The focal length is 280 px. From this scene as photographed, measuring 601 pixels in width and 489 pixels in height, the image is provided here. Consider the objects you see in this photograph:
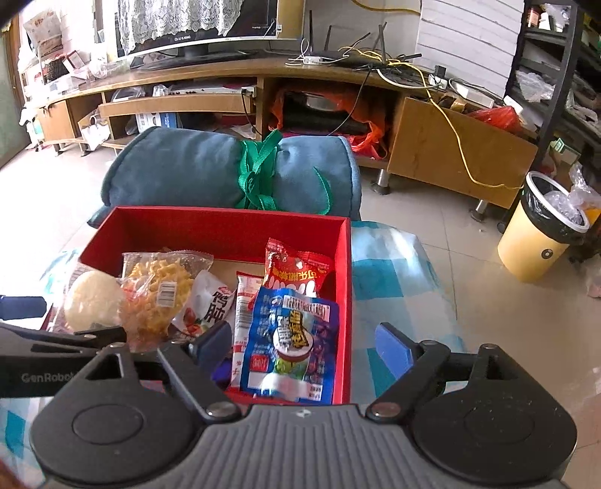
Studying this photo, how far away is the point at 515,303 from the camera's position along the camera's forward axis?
2.073 feet

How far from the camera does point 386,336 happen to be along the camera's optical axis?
0.378 ft

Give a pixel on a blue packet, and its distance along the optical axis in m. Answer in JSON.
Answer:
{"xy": [289, 346], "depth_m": 0.193}

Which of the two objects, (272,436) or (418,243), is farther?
(418,243)

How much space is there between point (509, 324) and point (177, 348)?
79.3cm

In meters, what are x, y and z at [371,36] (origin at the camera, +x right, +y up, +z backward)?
(0.244, 0.806, -0.740)

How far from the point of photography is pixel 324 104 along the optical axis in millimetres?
753

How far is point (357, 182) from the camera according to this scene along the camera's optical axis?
1.145 ft

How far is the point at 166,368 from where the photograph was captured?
2.97 inches

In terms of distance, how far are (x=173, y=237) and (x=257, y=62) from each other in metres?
0.69

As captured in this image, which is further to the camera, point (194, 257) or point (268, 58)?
point (268, 58)

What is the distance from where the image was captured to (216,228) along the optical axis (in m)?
0.29

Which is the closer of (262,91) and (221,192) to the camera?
(221,192)

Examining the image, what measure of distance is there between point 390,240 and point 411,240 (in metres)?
0.03

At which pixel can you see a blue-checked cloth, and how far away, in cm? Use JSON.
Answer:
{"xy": [391, 275], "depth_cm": 30.9}

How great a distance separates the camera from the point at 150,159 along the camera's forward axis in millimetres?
308

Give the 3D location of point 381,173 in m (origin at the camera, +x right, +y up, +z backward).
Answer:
(0.248, 0.279, -0.840)

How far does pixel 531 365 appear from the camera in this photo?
0.51 meters

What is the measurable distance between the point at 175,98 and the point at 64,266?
2.139 ft
